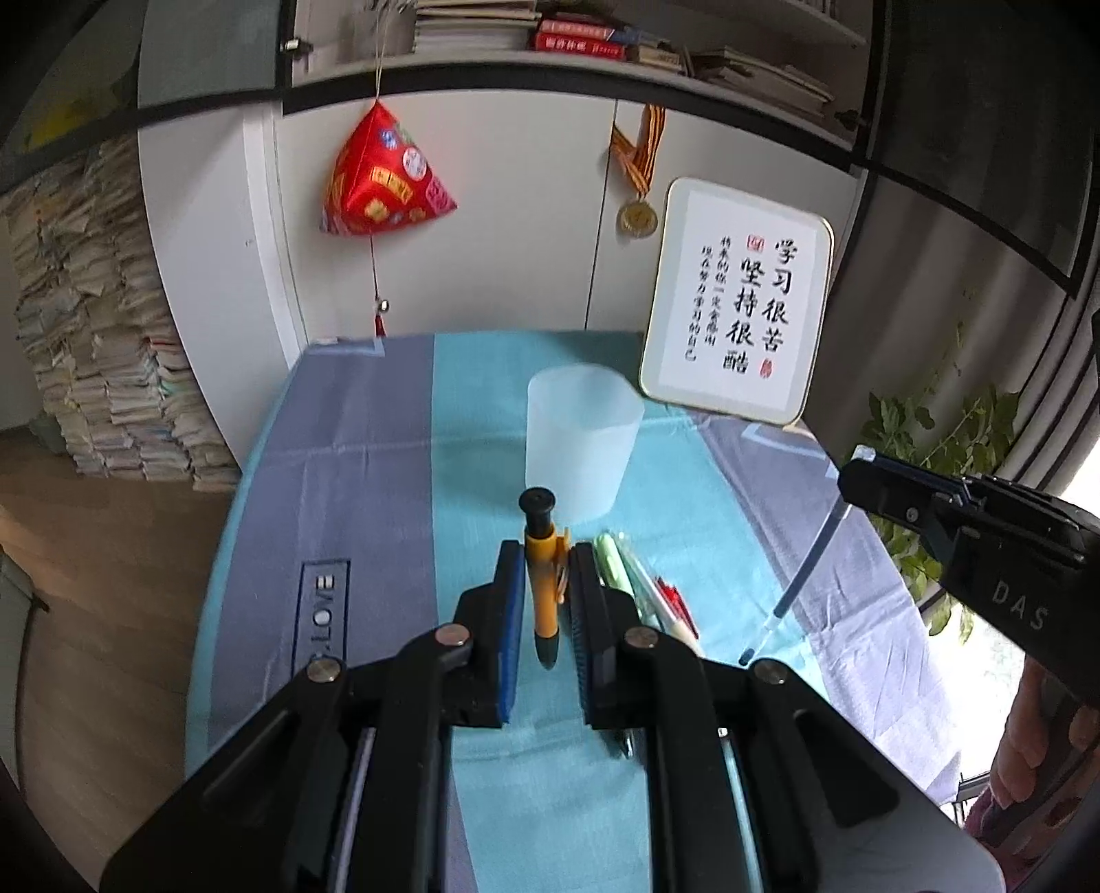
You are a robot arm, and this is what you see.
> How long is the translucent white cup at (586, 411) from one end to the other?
close to 4.5 inches
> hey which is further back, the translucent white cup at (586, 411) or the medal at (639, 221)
The more distant is the medal.
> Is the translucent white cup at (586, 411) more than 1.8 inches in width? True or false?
true
